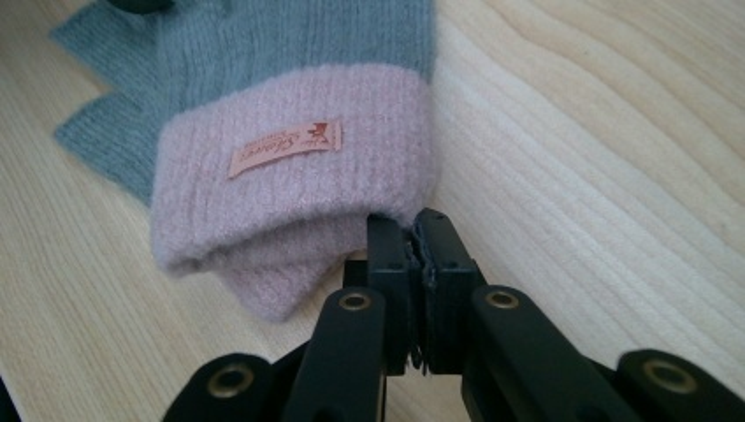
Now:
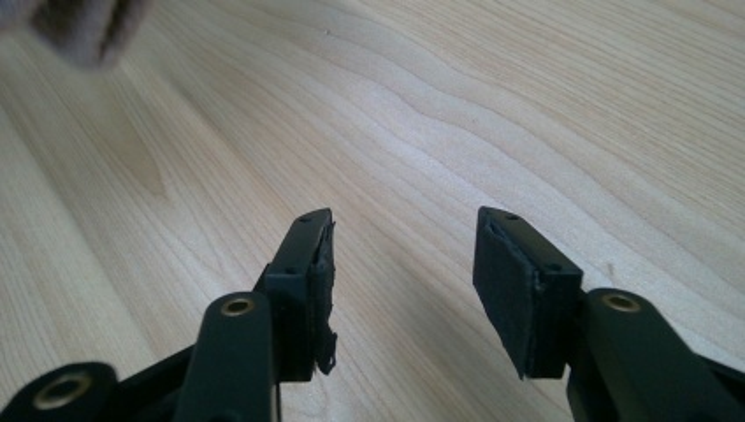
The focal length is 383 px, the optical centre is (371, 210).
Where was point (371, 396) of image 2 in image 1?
hidden
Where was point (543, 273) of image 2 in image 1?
on the gripper
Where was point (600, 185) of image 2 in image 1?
[721, 140]
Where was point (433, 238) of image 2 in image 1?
[535, 178]
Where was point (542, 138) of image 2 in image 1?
[661, 82]
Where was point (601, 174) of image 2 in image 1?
[724, 129]
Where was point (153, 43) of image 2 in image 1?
out of view
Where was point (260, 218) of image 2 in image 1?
hidden
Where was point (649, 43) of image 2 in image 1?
out of view
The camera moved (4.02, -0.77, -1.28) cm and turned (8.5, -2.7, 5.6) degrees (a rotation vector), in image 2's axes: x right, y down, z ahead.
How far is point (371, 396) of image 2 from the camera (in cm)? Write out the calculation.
Same point in image 1: hidden, so can't triangulate
Depth by eye ≈ 12.8 cm
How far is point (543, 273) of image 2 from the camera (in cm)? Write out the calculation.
Same point in image 1: it moves with the camera, so can't triangulate
Depth by eye ≈ 6.8 cm
